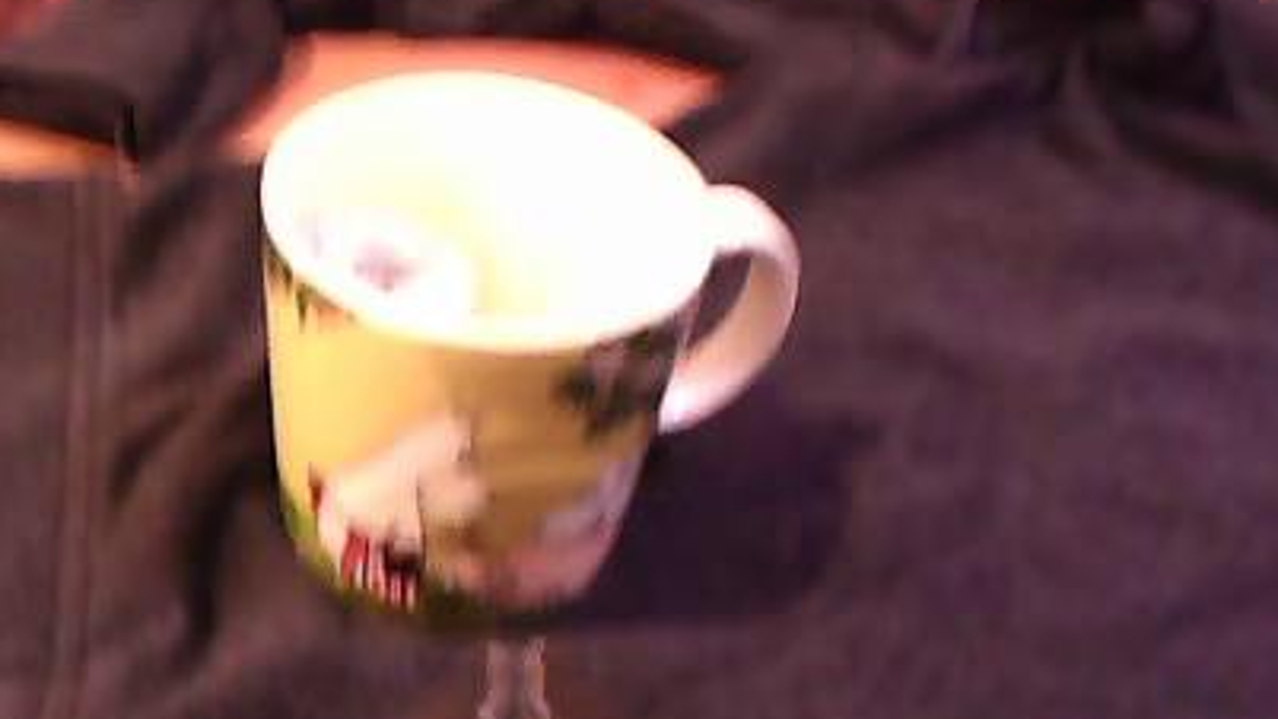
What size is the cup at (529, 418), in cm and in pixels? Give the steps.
Real size: about 10.8 cm
Edge pixels: (529, 81), (529, 625)
Apparent size = 625 - 81 = 544 px
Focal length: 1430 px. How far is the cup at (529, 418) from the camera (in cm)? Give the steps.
Distance from the camera = focal length * real size / apparent size = 1430 * 10.8 / 544 = 28.4 cm
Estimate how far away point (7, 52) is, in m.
0.411
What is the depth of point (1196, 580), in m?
0.311
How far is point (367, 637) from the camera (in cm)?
27.0
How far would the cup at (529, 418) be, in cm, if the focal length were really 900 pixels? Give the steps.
Distance from the camera = focal length * real size / apparent size = 900 * 10.8 / 544 = 17.9 cm
